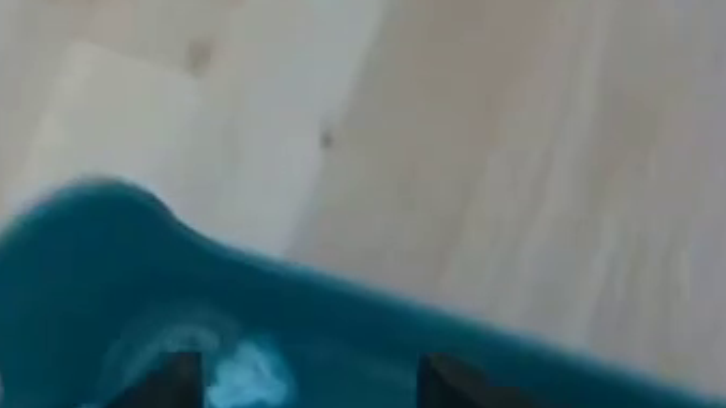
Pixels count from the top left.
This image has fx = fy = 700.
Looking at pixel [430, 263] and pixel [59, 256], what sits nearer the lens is pixel [59, 256].
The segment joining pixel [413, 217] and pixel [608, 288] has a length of 0.06 meters.
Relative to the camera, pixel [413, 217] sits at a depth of 0.22 meters.
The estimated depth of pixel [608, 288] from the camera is 0.22 meters.
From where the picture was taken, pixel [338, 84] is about 0.23 meters away.
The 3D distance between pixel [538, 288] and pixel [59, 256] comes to 0.14 meters.
